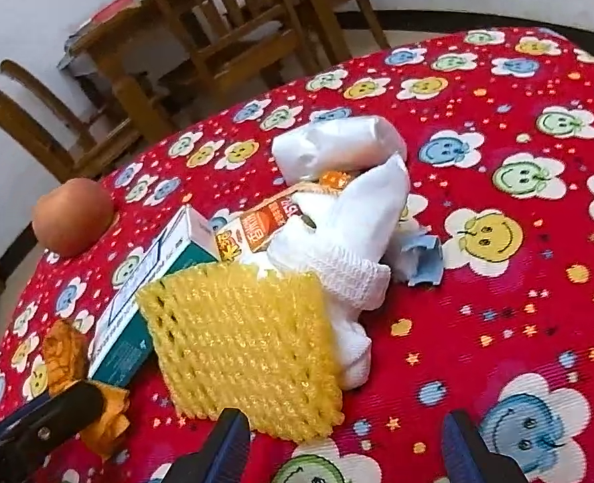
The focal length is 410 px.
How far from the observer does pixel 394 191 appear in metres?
0.137

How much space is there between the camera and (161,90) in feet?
4.591

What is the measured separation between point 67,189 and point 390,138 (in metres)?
0.274

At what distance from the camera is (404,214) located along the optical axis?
0.623 feet

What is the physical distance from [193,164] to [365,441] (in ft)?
0.916

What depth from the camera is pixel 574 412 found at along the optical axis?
0.325 feet

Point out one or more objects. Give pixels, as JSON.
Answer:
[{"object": "yellow foam net", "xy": [245, 352]}]

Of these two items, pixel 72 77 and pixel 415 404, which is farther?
pixel 72 77

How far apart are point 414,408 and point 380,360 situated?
0.024 m

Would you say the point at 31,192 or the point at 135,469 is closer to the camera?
the point at 135,469

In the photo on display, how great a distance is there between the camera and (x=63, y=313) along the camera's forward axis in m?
0.279

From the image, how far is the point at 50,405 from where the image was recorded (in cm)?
14.1

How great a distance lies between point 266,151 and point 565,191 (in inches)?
7.92

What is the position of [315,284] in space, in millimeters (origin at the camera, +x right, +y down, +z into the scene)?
(6, 13, 122)

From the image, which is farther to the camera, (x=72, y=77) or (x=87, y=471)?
(x=72, y=77)

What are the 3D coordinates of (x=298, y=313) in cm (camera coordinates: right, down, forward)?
(0.0, 2.1, 12.0)

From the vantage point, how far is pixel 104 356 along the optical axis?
6.79 inches

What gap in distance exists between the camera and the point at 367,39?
1.975 m
